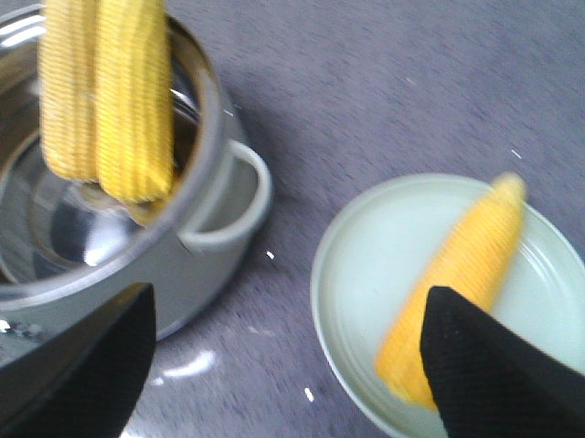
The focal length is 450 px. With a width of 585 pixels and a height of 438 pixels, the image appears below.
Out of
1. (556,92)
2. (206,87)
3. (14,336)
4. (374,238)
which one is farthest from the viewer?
(556,92)

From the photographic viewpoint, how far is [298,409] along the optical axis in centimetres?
32.6

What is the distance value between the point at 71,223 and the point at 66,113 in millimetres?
103

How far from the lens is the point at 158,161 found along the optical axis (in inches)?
12.84

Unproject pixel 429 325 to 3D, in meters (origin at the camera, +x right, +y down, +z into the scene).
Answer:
(0.034, 0.030, 0.113)

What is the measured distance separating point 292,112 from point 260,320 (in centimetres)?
20.8

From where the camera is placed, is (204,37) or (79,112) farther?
(204,37)

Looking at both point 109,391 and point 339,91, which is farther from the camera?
point 339,91

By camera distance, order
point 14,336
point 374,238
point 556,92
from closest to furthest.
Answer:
1. point 14,336
2. point 374,238
3. point 556,92

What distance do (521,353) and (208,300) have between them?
10.92 inches

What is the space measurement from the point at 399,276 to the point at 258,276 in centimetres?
11.4

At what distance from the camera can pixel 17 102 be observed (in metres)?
0.37

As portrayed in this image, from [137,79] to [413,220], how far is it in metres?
0.23

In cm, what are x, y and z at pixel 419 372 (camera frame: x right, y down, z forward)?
(7.9, 10.6, 28.7)

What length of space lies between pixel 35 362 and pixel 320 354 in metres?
0.28

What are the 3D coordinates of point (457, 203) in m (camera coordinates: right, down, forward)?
(0.133, -0.001, 0.371)

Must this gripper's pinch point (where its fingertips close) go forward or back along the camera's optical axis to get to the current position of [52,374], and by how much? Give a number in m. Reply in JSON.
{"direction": "back", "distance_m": 0.046}

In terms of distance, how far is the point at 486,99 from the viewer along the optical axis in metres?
0.44

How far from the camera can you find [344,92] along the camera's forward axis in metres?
0.46

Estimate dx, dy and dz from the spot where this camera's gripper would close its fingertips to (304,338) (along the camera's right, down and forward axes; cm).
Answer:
(0.9, 7.3, 22.8)

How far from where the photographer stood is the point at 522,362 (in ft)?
0.27

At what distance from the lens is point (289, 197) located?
40.7cm

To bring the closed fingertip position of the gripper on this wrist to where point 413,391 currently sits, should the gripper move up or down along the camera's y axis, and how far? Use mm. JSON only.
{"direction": "down", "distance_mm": 87}

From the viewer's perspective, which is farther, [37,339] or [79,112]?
[79,112]

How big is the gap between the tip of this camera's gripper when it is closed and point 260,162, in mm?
170

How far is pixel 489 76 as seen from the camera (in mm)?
456

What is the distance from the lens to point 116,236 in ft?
1.24
